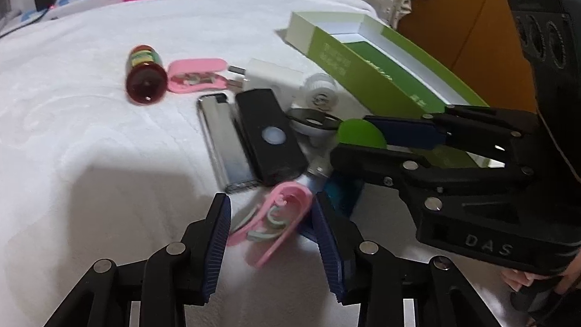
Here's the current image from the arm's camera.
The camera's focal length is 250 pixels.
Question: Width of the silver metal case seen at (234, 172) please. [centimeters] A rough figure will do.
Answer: around 2 cm

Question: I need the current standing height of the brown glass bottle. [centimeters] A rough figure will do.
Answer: around 3 cm

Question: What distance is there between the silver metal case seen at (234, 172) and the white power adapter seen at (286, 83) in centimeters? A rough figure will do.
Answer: around 7 cm

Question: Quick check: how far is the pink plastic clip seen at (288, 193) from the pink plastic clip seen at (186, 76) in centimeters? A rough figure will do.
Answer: around 12 cm

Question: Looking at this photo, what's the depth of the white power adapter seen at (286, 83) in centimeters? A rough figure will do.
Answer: around 17 cm

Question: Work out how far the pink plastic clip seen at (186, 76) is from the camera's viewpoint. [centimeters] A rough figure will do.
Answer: around 18 cm

